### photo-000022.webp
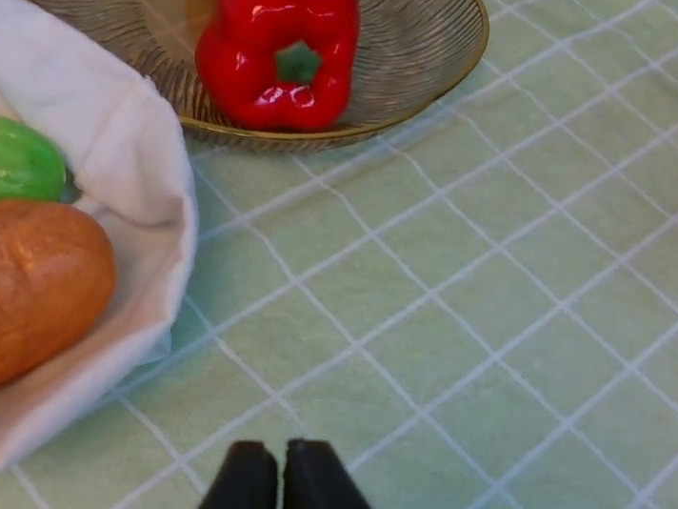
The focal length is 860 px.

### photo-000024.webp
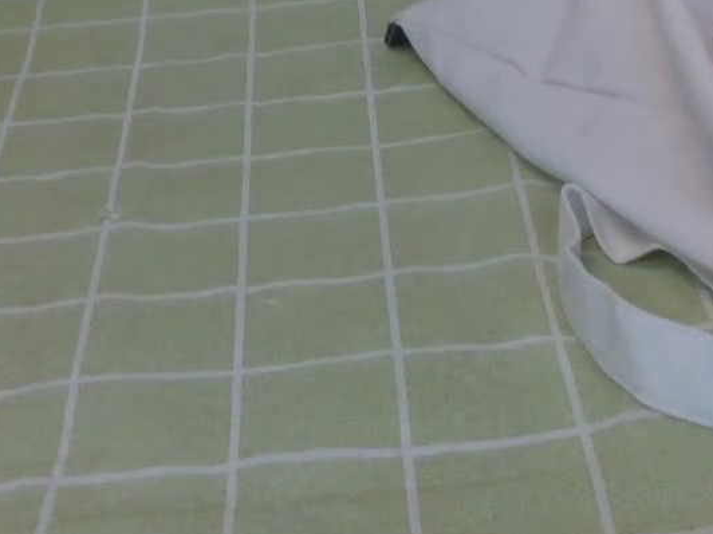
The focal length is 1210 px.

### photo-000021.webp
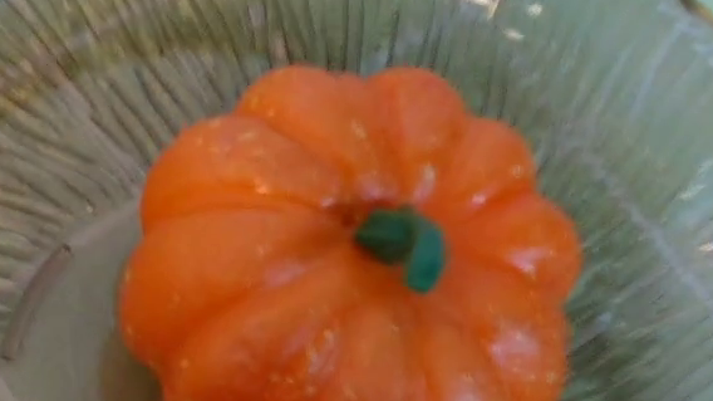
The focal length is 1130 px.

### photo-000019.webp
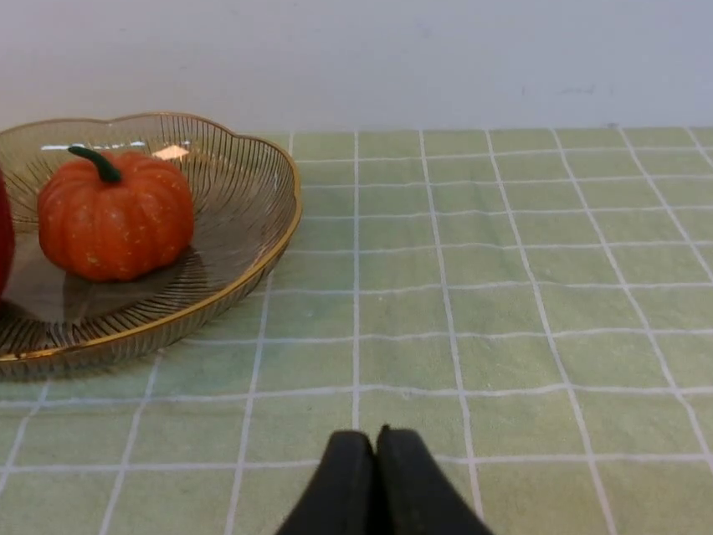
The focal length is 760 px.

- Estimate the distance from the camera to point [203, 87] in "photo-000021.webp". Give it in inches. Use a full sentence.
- The depth of point [203, 87] in "photo-000021.webp" is 10.4in.
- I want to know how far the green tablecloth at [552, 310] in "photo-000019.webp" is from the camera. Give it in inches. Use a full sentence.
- From the lens, the green tablecloth at [552, 310] in "photo-000019.webp" is about 15.9in away.
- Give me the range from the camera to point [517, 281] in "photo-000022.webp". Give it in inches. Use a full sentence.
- The scene depth at point [517, 281] in "photo-000022.webp" is 16.5in.
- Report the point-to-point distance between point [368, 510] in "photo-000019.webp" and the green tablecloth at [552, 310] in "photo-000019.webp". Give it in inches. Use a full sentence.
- A string stretched from point [368, 510] in "photo-000019.webp" to the green tablecloth at [552, 310] in "photo-000019.webp" would measure 12.9in.
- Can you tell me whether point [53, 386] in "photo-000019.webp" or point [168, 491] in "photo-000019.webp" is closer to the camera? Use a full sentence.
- Of point [53, 386] in "photo-000019.webp" and point [168, 491] in "photo-000019.webp", the lower depth value goes to point [168, 491] in "photo-000019.webp".
